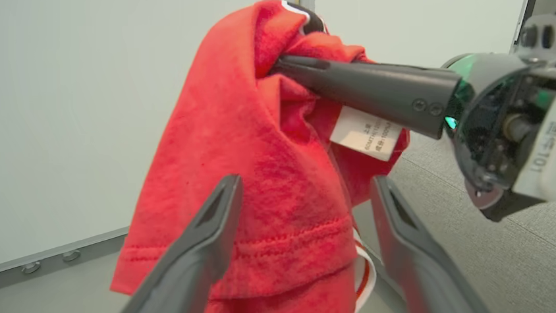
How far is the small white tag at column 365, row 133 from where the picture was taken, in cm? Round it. 14 cm
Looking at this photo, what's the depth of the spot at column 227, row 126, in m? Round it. 0.12 m
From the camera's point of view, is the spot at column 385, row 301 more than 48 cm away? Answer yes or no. yes
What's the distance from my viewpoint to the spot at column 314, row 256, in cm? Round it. 11 cm
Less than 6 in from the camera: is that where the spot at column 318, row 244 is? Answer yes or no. yes
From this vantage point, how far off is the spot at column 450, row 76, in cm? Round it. 11 cm
